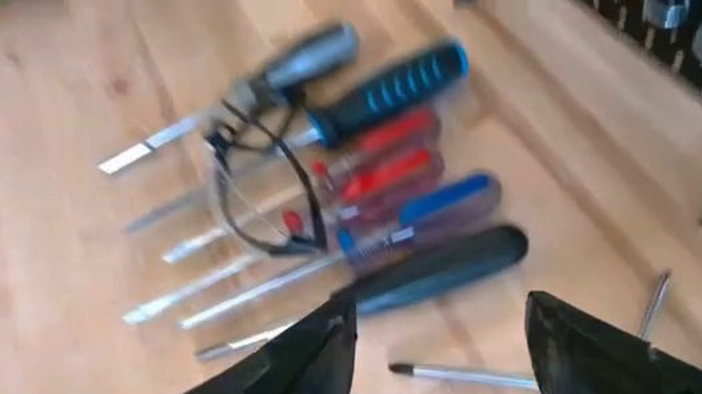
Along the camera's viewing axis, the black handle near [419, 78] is 30 centimetres out.
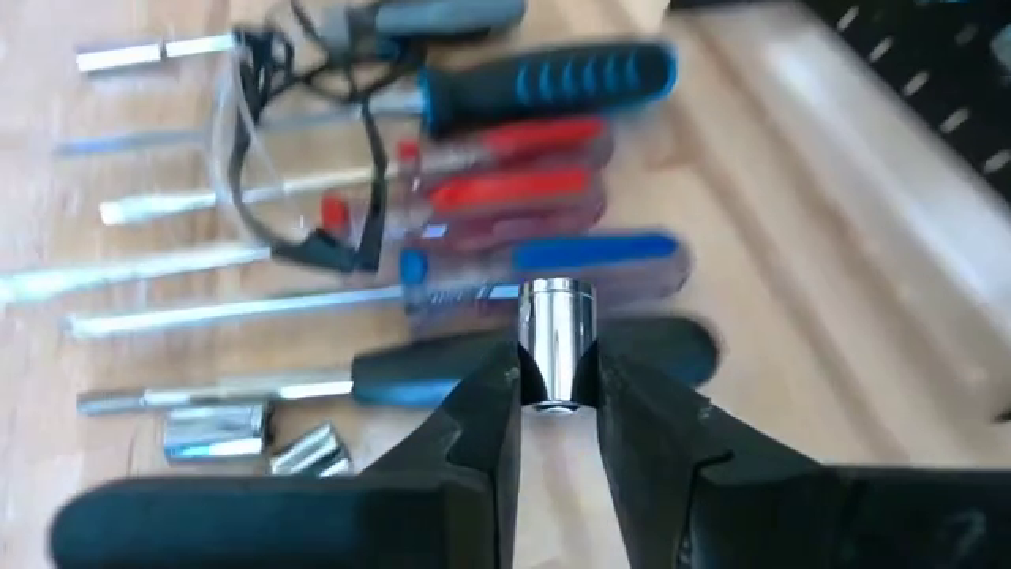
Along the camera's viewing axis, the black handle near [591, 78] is 22 centimetres out.
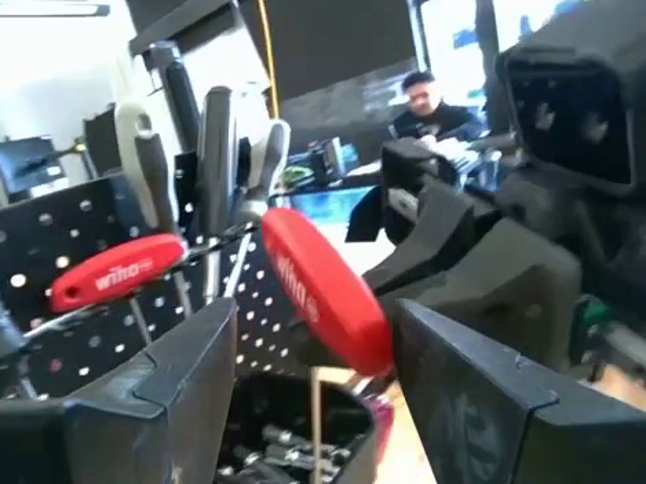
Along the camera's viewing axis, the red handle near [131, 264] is 24 centimetres out.
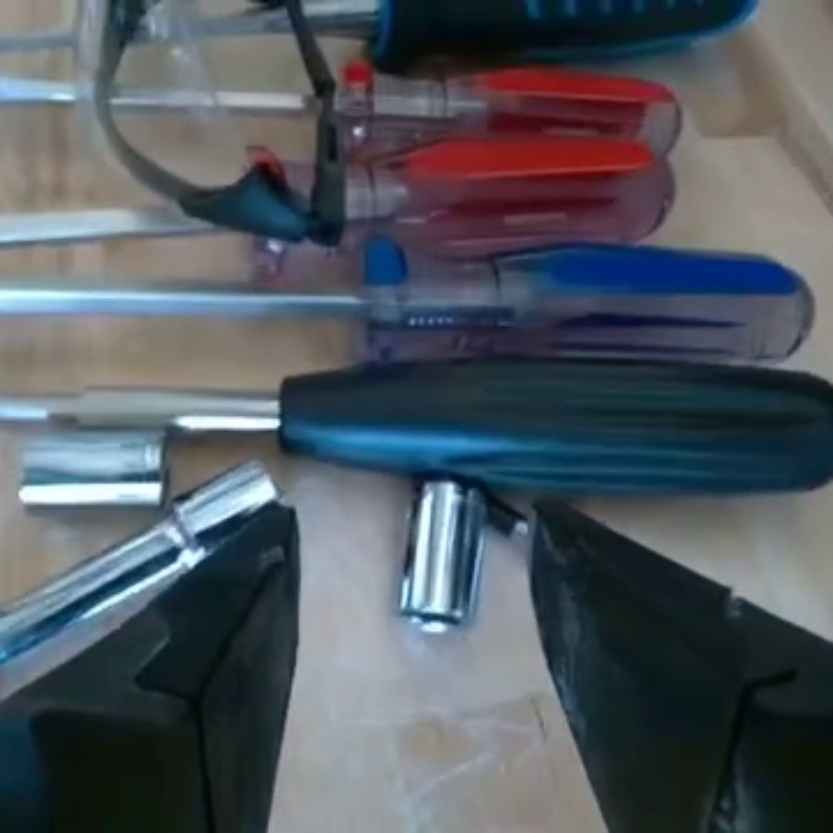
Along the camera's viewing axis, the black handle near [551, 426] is 15 centimetres out.
